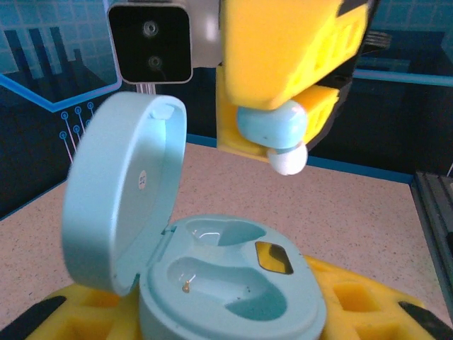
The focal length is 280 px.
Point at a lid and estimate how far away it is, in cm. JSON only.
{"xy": [101, 201], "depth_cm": 4.3}
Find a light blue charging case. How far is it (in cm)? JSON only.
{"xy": [205, 286], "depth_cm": 5.8}
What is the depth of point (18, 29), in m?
0.481
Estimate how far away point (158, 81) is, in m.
0.160
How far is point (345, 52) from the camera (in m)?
0.099
